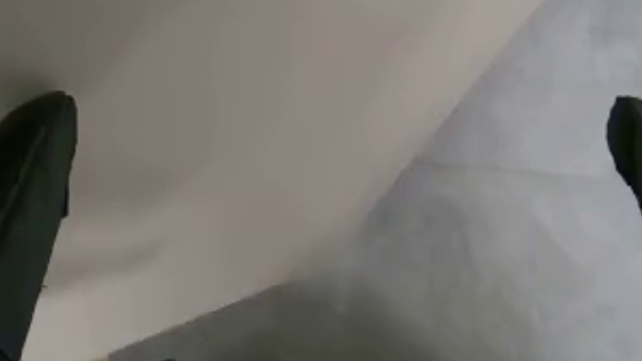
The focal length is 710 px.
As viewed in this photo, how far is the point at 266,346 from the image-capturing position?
77.1 cm

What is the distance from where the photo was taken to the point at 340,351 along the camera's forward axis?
0.750m

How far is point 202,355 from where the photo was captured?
78.8 centimetres

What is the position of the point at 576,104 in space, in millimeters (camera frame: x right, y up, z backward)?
(256, 77, -719)

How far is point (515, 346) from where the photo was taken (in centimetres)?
71.2

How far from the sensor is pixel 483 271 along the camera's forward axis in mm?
724

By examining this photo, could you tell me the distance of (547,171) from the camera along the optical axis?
28.28 inches

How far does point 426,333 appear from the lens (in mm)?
732

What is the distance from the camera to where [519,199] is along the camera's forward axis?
722mm

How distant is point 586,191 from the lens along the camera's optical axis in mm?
709

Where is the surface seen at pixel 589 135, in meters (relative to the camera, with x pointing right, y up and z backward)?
(0.266, 0.046, -0.714)

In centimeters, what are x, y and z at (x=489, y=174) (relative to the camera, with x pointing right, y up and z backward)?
(17.1, 0.7, -73.0)
